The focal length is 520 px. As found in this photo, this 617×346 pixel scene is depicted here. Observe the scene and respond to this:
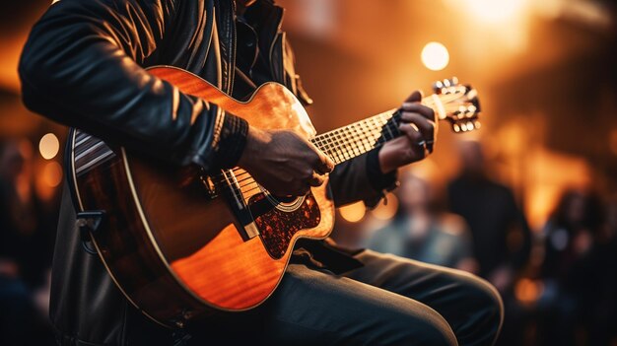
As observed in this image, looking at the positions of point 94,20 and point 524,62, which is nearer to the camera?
point 94,20

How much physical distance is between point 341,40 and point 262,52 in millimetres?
6084

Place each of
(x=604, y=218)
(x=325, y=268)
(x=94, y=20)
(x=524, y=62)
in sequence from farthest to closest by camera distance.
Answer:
(x=524, y=62)
(x=604, y=218)
(x=325, y=268)
(x=94, y=20)

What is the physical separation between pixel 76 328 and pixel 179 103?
2.28 feet

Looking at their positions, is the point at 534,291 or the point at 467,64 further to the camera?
the point at 467,64

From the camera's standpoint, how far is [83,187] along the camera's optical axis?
49.2 inches

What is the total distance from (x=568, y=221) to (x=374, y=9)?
4.05 m

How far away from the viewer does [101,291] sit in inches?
53.5

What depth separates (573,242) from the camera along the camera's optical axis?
588 centimetres

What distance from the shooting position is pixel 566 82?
10.8 metres

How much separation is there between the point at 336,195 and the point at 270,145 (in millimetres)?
746

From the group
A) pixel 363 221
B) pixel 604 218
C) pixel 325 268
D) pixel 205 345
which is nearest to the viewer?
pixel 205 345

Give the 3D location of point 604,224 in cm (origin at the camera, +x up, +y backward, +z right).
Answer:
(-60, -607, 344)

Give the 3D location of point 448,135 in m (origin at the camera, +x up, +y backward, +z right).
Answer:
(0.71, -9.91, 2.66)

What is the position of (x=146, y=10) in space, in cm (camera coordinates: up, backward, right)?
(40, -130, -40)

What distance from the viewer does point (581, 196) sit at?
20.1 ft

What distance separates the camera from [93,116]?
1.13 meters

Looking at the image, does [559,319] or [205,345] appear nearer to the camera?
[205,345]

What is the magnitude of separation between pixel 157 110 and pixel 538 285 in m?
5.49

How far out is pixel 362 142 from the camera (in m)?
1.90

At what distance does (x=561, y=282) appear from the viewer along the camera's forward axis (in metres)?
5.47

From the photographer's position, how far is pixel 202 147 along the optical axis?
1.19m

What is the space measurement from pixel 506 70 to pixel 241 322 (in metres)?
10.0
